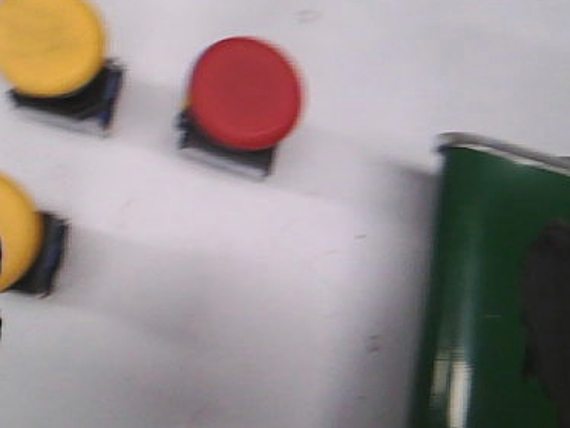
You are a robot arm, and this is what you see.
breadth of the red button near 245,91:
3.6 centimetres.
